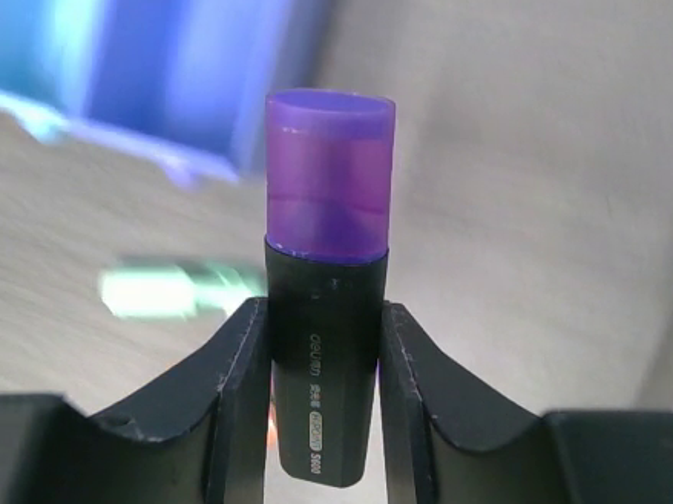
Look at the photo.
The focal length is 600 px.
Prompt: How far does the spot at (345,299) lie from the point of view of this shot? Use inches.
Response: About 5.0 inches

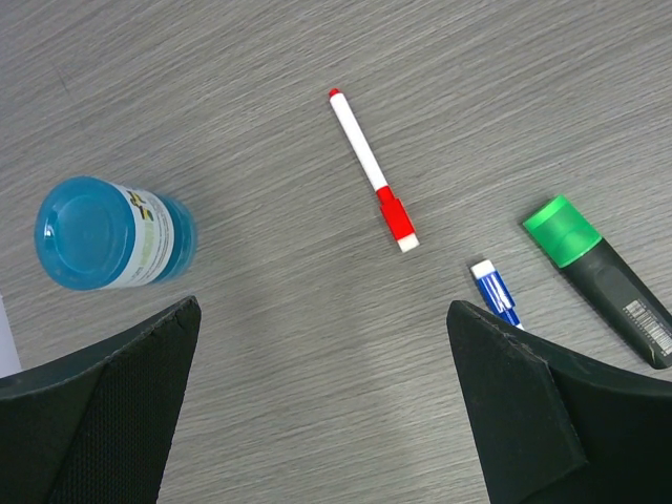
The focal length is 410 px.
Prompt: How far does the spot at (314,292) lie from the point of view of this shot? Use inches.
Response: About 10.6 inches

